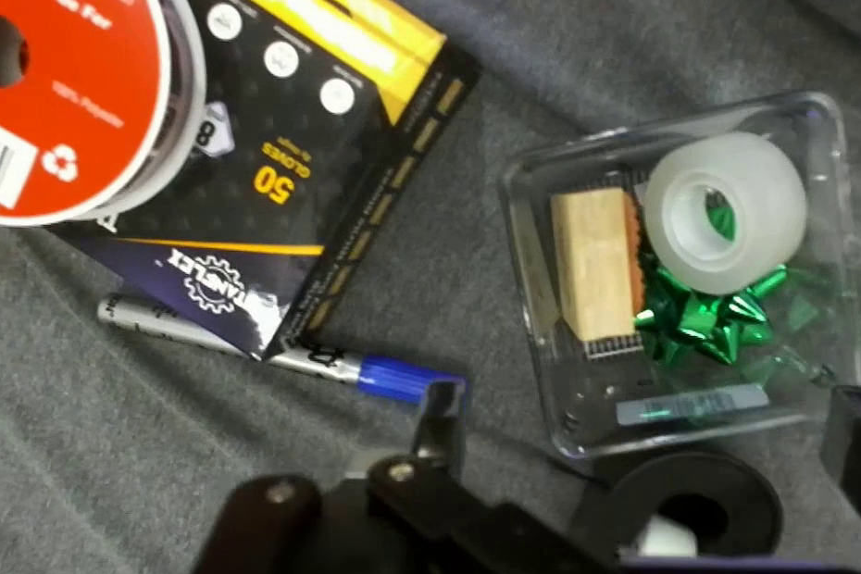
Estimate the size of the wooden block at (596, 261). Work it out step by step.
Real span ≈ 5.3 cm
Edge pixels: (589, 191), (605, 337)
Span in pixels = √((605 − 589)² + (337 − 191)²) = 147 px
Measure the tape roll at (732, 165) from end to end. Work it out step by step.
Real span ≈ 5.2 cm
Edge pixels: (656, 253), (792, 165)
Span in pixels = √((792 − 656)² + (253 − 165)²) = 162 px
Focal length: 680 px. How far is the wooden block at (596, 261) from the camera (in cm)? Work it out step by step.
Depth = focal length × real span ÷ span in pixels = 680 × 5.3 ÷ 147 = 24.5 cm
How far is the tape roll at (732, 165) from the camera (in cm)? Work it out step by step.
Depth = focal length × real span ÷ span in pixels = 680 × 5.2 ÷ 162 = 21.8 cm
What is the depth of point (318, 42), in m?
0.220
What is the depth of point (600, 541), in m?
0.256
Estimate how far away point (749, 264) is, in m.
0.224
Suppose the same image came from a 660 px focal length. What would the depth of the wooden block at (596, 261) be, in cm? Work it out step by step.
Depth = focal length × real span ÷ span in pixels = 660 × 5.3 ÷ 147 = 23.8 cm
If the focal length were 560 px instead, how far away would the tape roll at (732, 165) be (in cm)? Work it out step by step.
Depth = focal length × real span ÷ span in pixels = 560 × 5.2 ÷ 162 = 18.0 cm
